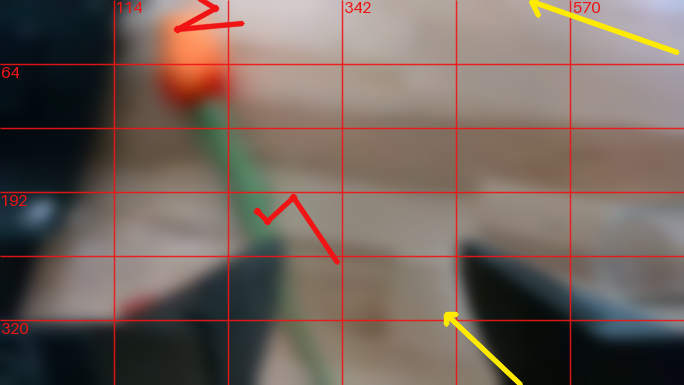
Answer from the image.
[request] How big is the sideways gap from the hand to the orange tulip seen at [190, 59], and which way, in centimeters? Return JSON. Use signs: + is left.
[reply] {"left_cm": 8.4}
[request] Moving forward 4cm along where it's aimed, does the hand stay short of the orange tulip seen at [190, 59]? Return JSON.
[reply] {"value": true}
